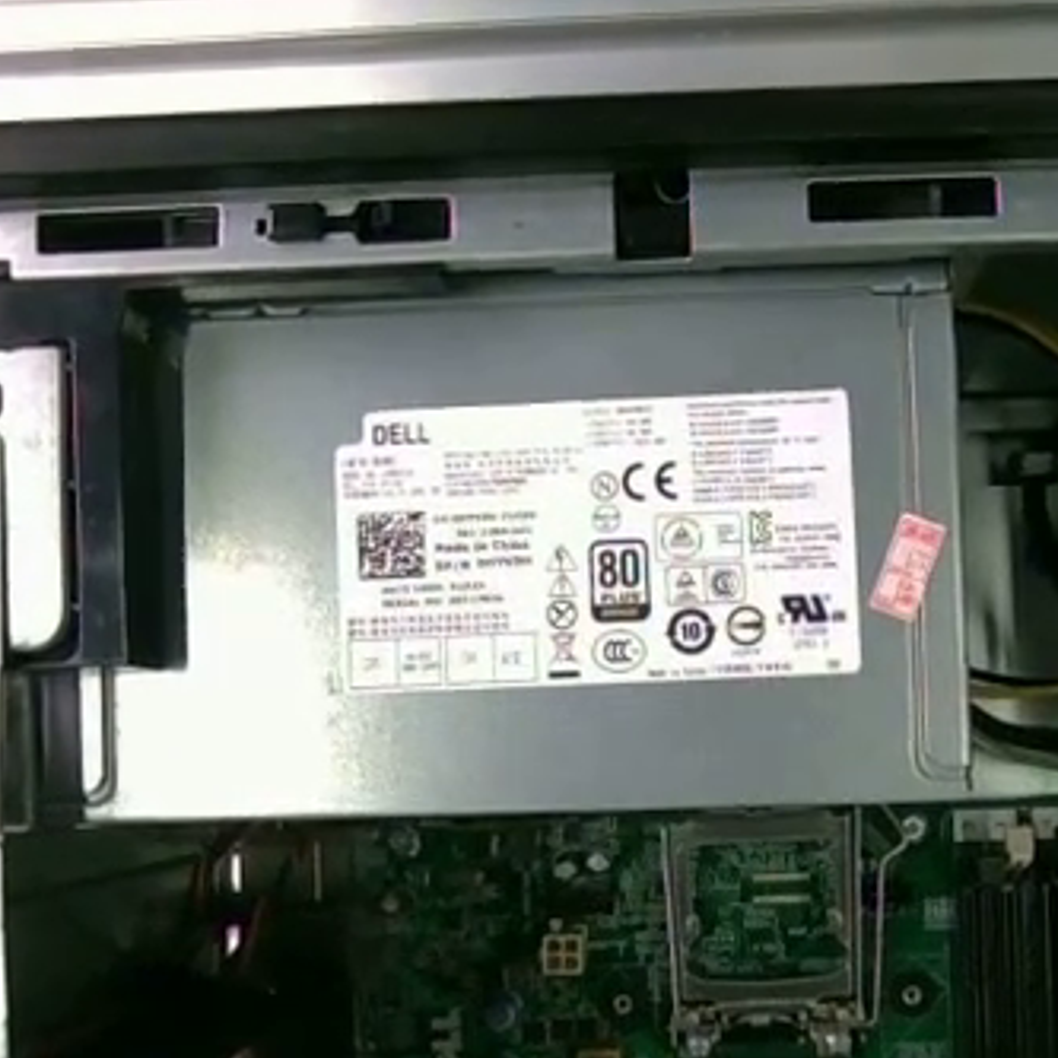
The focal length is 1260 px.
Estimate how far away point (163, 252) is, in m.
0.18
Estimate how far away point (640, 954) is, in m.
0.33
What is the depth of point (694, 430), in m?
0.19
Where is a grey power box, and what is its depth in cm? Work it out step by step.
Position in the image: (544, 544)
Edge pixels: (187, 560), (955, 532)
Span in the image = √((955 - 187)² + (560 - 532)²) = 769 px
Actual span ≈ 11.6 cm
Distance from the camera = focal length × actual span / span in the image = 1260 × 11.6 / 769 = 19.0 cm
